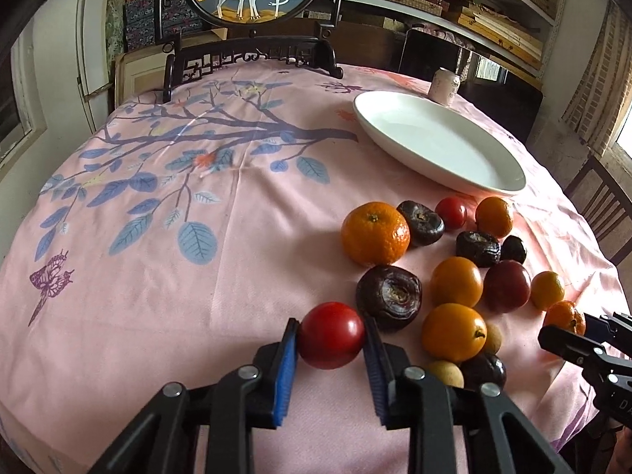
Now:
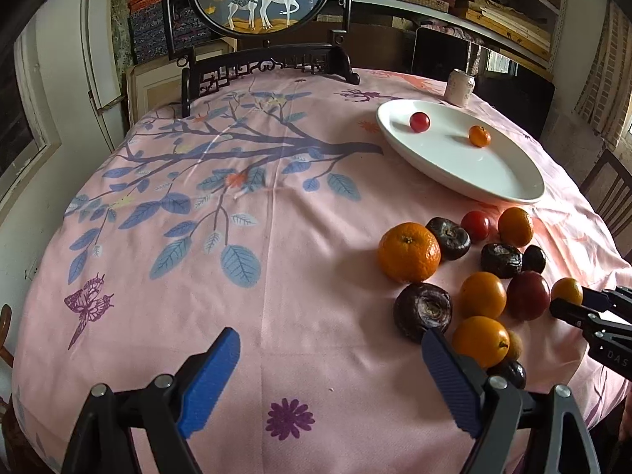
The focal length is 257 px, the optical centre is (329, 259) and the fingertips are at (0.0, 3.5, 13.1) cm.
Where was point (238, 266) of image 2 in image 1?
[195, 243]
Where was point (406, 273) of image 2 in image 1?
[371, 253]
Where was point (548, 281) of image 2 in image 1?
[529, 272]
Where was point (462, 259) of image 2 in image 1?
[434, 245]
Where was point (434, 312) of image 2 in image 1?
[401, 297]
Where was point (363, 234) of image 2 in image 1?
[328, 215]
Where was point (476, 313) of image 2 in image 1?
[449, 300]
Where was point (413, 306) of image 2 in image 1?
[377, 289]
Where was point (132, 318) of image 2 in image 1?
[87, 294]
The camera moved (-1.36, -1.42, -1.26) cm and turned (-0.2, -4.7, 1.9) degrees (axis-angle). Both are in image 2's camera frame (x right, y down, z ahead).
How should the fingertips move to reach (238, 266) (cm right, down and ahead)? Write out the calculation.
Match in image 1: (195, 243)
Lens distortion: too large to triangulate
Depth by eye ≈ 18.1 cm
Right of the camera ≈ -6.7 cm
Down from the camera ≈ 0.6 cm
Offset = (right, down, depth) - fingertips = (-6.7, 0.6, 18.1) - (0.0, 3.5, 13.1) = (-6.7, -2.9, 5.0) cm
If I closed now, would that point be between the fingertips? no
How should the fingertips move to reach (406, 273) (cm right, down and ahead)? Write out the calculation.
Match in image 1: (371, 253)
Lens distortion: small
With the camera's turn undone = (371, 253) rotated by (0.2, 4.7, -1.9) degrees = (393, 250)
Parallax in y = 250 - 273 = -23 px
Pixels from centre = 250 - 259 = -9 px
Depth = (focal length × move down - pixels from centre × move ahead) / parallax = (257 × (-1.42) - (-9) × (-1.26)) / (-23) = (-364.94 - 11.34) / (-23) = -376.28 / (-23) = 16.4 cm
Right of the camera ≈ 5.1 cm
Down from the camera ≈ 0.9 cm
Offset = (right, down, depth) - fingertips = (5.1, 0.9, 16.4) - (0.0, 3.5, 13.1) = (5.1, -2.6, 3.3) cm
If I closed now, would that point be between the fingertips? no
